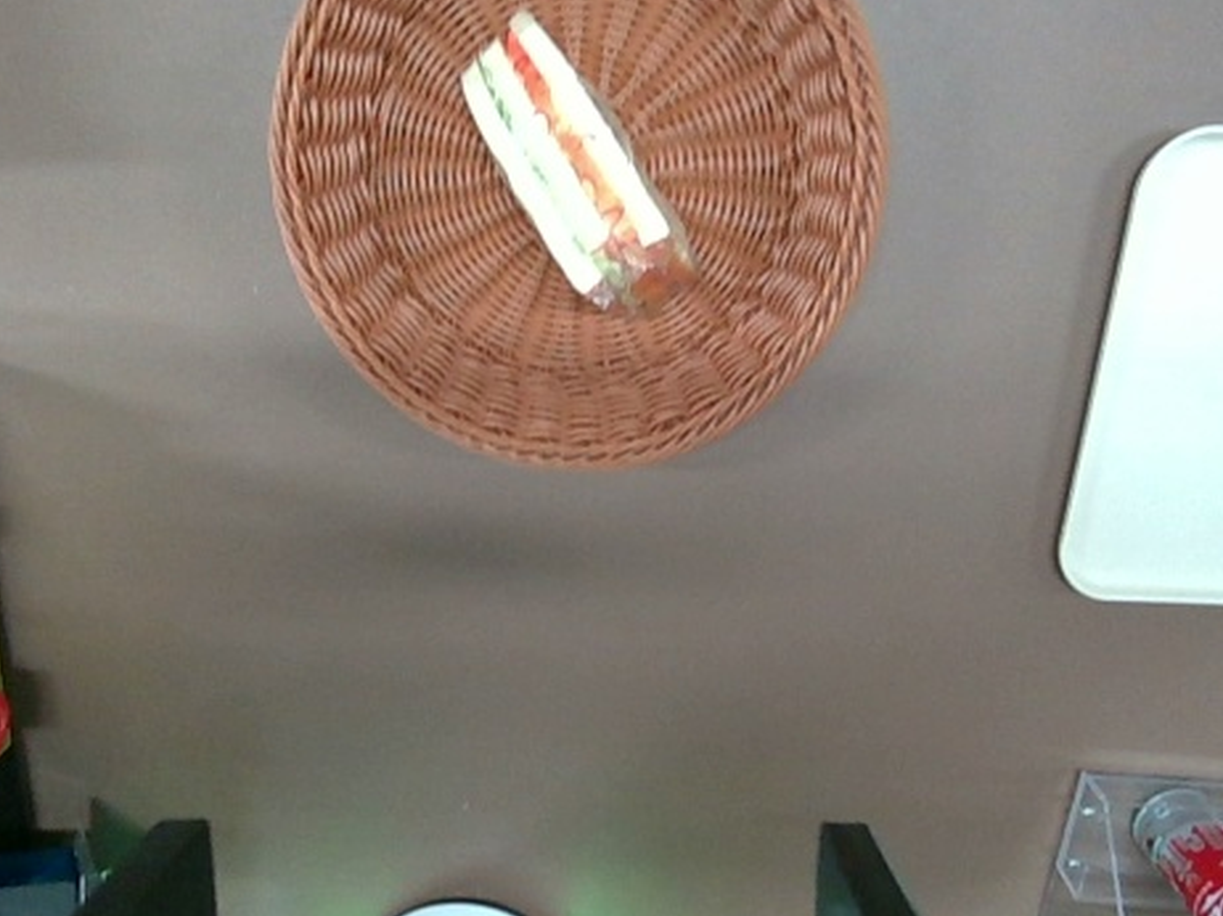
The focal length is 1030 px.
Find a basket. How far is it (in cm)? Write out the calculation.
Position in the image: (382, 311)
Opposite edges: (271, 162), (885, 162)
Size in pixels = 885 - 271 = 614 px
Actual size ≈ 29.1 cm
Distance from the camera = focal length × actual size / size in pixels = 1030 × 29.1 / 614 = 48.8 cm
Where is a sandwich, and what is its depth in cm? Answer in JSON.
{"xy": [573, 160], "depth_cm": 44.1}
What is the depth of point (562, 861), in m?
0.699
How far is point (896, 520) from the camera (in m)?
0.604
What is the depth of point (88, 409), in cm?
58.9
